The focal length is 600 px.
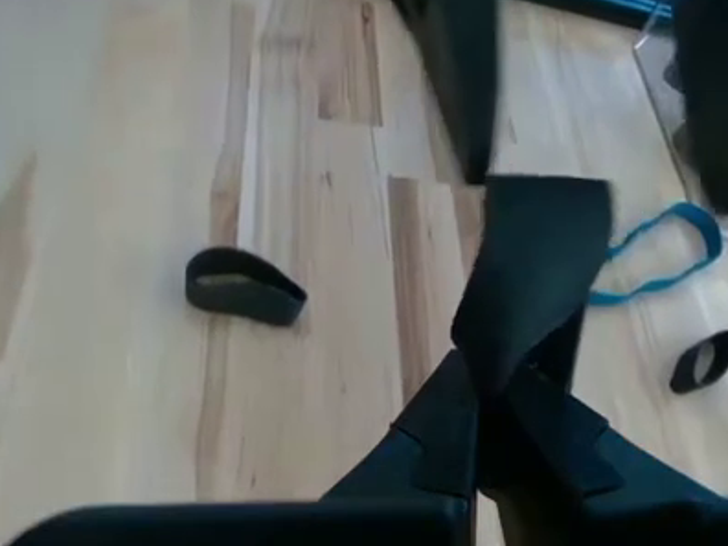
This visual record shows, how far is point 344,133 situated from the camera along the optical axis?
0.390 metres

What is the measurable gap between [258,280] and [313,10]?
24.4 centimetres

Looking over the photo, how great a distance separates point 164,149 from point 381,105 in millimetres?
145

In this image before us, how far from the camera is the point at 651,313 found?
378mm

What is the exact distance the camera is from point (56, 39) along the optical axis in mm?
372

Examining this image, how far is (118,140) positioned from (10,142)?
5.1cm

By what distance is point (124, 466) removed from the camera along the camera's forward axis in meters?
0.266

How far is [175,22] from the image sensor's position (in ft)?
1.319

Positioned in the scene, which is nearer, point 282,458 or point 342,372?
point 282,458

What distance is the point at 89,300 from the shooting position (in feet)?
0.981

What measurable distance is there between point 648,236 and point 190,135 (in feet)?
1.032

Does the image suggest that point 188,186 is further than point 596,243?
Yes

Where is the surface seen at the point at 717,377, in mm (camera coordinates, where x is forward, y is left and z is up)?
(343, -217, -65)

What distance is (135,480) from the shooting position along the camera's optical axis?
26.4 centimetres

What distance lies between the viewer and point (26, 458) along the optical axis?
0.260 meters

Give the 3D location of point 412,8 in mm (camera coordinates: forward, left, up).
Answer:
(124, -10, 55)

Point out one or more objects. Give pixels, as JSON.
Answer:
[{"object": "wide black rubber band", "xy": [541, 284]}]
